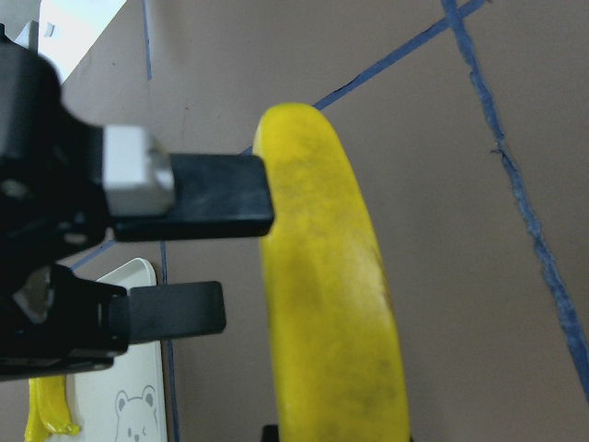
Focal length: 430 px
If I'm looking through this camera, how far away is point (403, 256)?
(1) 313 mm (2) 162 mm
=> 1
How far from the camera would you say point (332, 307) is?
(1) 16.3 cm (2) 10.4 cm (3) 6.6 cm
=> 2
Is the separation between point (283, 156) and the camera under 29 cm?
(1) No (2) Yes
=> 2
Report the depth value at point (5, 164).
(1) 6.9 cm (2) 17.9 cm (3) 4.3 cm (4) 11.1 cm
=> 1
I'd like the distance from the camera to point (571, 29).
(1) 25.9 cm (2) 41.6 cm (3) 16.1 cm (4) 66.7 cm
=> 1
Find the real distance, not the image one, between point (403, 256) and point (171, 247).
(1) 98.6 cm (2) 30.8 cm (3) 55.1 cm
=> 2
